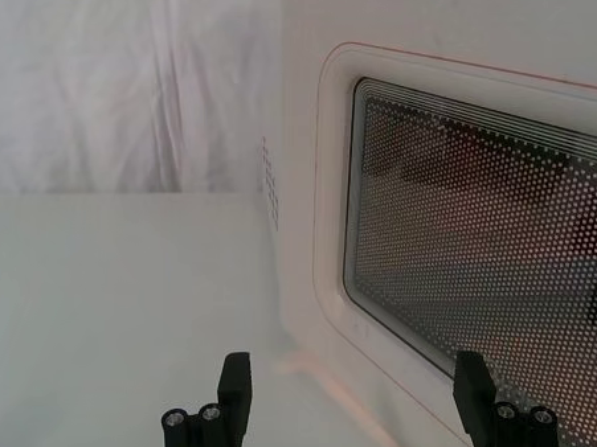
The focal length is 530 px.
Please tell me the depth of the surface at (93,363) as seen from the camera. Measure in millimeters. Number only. 364
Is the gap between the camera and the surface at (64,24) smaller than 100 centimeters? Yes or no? yes
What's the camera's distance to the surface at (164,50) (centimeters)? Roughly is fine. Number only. 63
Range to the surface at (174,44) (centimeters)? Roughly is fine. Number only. 63
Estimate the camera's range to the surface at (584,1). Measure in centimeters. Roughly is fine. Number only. 14
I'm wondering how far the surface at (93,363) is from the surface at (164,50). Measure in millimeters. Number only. 403
